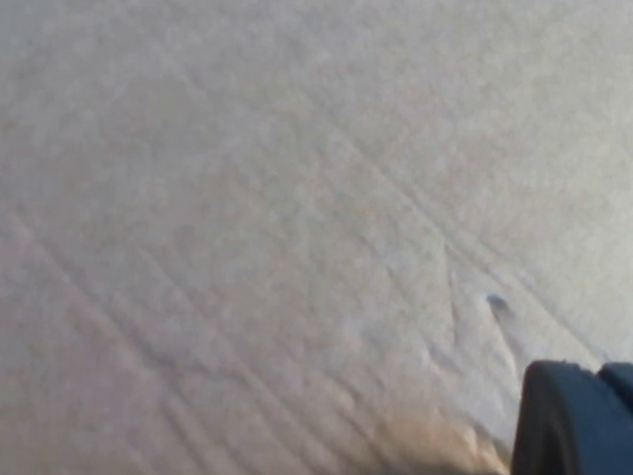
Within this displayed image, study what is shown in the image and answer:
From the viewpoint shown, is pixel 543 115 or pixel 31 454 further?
pixel 543 115

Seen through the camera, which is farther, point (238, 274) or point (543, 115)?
point (543, 115)

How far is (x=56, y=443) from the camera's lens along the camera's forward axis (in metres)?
0.07

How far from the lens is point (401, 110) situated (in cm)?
11.5

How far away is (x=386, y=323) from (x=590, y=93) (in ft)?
0.20

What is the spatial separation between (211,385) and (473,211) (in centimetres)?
4.4

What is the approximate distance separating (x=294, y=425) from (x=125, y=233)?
0.03m

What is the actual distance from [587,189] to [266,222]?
4.9 cm

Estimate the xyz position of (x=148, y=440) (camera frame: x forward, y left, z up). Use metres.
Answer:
(0.076, 0.015, -0.018)

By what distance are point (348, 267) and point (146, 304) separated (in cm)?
2.4

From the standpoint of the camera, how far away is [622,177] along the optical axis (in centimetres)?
12.4

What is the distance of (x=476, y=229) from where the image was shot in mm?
107

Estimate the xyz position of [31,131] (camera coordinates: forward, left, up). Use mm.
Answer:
(91, 31, 11)

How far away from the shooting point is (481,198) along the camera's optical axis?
0.364 ft

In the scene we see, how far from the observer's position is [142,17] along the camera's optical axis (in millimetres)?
107

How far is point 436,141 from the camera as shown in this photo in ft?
0.37

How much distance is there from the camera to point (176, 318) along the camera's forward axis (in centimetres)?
8.4

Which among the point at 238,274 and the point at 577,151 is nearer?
the point at 238,274

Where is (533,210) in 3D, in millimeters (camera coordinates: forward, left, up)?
(113, -28, 4)

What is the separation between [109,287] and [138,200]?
0.038 ft

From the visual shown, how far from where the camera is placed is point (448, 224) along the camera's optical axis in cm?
10.6
